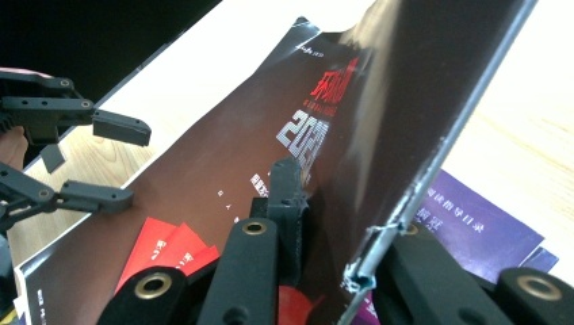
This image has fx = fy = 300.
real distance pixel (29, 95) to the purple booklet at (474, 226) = 284 mm
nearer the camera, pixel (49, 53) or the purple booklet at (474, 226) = the purple booklet at (474, 226)
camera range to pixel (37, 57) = 1002 mm
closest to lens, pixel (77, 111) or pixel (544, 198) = pixel (544, 198)
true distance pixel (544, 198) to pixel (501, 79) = 88 mm
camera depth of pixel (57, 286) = 195 mm
